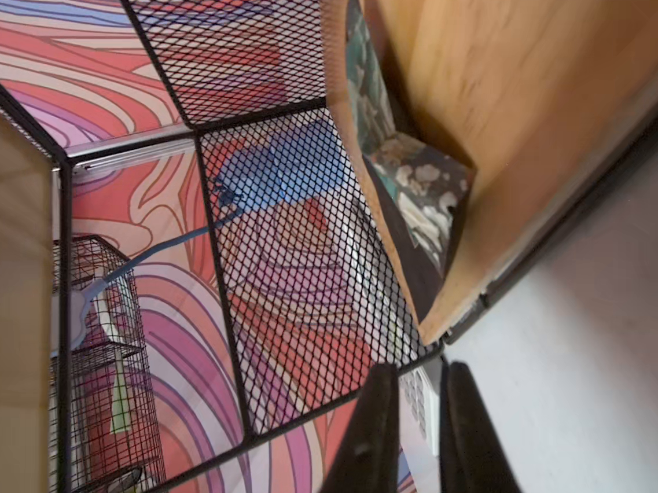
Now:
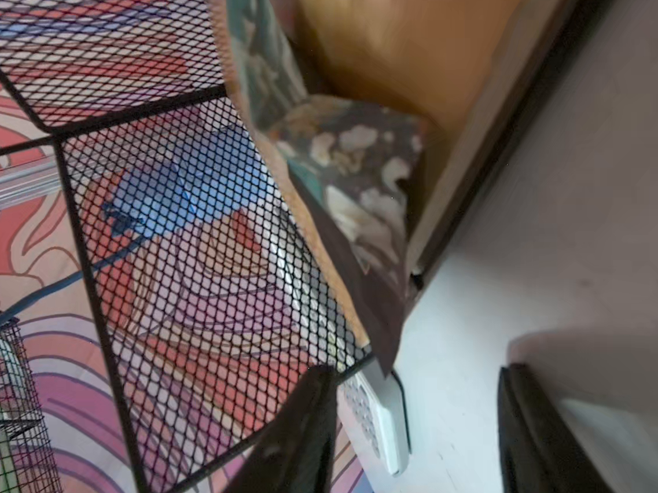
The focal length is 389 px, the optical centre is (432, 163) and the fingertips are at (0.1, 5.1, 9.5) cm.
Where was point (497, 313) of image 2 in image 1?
[552, 330]
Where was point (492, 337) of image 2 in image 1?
[545, 349]
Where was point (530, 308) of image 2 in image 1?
[582, 333]
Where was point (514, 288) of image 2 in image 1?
[570, 313]
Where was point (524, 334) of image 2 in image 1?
[573, 352]
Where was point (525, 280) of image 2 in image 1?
[582, 310]
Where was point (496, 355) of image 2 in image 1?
[546, 366]
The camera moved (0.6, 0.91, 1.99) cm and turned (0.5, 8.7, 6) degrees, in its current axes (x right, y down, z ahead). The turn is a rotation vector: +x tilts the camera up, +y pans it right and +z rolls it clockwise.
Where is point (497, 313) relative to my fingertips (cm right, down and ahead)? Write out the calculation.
In image 1: (552, 330)
Lens distortion: small, but non-square pixels can throw off triangulation
Estimated depth ≈ 9.6 cm
Right of the camera ≈ 1.6 cm
Down from the camera ≈ 3.5 cm
From the fingertips = (right, down, depth) - fingertips = (1.6, 3.5, 9.6) - (0.1, 5.1, 9.5) = (1.5, -1.6, 0.1) cm
Would closing now pinch that exact spot? maybe
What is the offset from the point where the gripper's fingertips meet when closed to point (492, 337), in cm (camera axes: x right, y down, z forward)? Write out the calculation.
In image 1: (545, 349)
Lens distortion: small, but non-square pixels can throw off triangulation
Estimated depth ≈ 10.3 cm
Right of the camera ≈ 1.6 cm
Down from the camera ≈ 4.3 cm
From the fingertips = (right, down, depth) - fingertips = (1.6, 4.3, 10.3) - (0.1, 5.1, 9.5) = (1.5, -0.8, 0.8) cm
Would closing now pinch that exact spot? maybe
